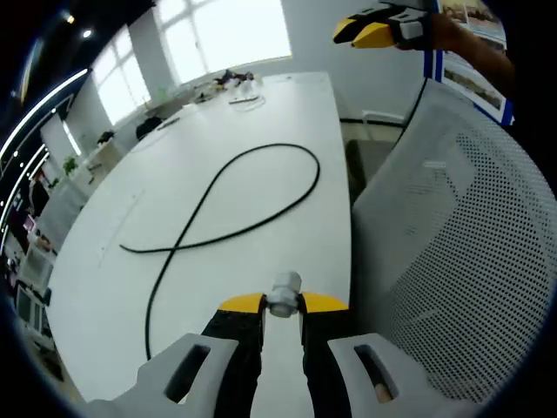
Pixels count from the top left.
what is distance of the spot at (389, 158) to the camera Around 22.1 cm.
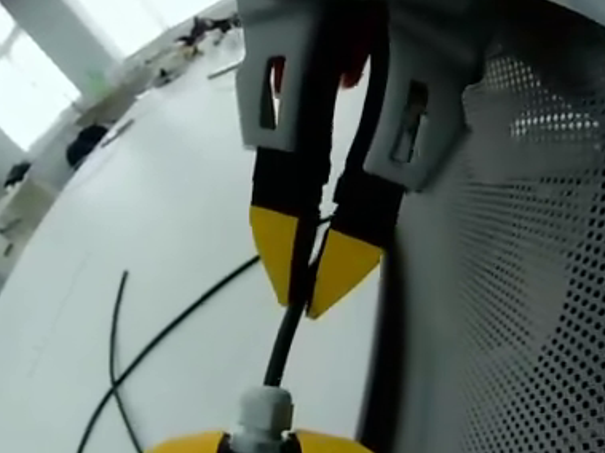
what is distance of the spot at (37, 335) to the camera Around 48.4 cm.
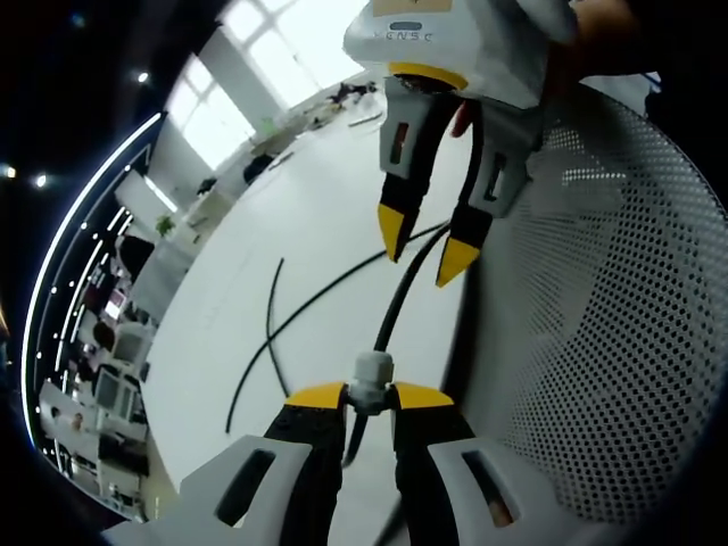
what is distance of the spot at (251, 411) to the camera Around 30.9 cm.
